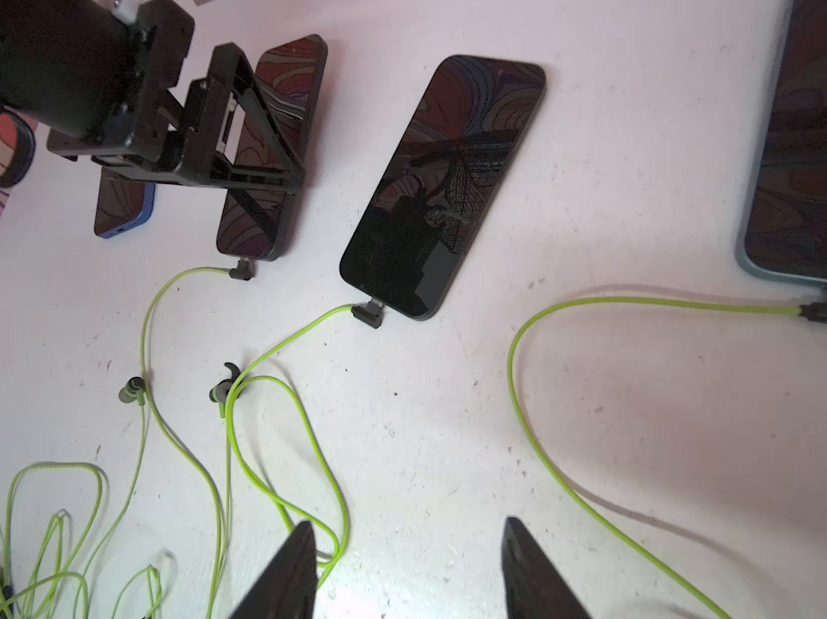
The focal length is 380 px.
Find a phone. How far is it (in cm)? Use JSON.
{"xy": [416, 229], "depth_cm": 22.6}
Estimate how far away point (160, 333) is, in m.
0.301
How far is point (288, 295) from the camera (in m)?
0.260
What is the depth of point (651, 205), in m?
0.184
